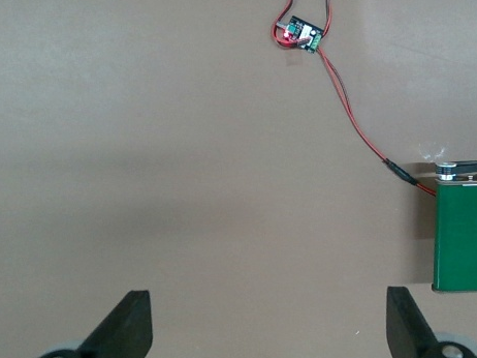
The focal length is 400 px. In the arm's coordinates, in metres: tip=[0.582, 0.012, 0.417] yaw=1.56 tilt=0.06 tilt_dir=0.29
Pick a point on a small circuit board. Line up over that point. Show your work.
Small circuit board: pixel (300, 30)
Spot straight below the gripper: (284, 147)
Gap right in the picture ≈ 0.026 m
Gap up in the picture ≈ 0.163 m
Picture right, in the arm's axes = (cos(yaw), sin(yaw)) = (cos(1.56), sin(1.56)) = (0.011, 1.000)
Picture up, in the arm's axes = (-sin(yaw), cos(yaw)) = (-1.000, 0.011)
Move = gap right × picture right + gap up × picture up = 0.026 × (0.011, 1.000) + 0.163 × (-1.000, 0.011) = (-0.163, 0.028) m
New position = tip + move = (0.582, 0.012) + (-0.163, 0.028) = (0.419, 0.040) m
Distance to move = √((-0.163)² + 0.028²) = 0.165 m
Lined up before moving (within 0.02 m)? 0.165 ≥ 0.02, so no
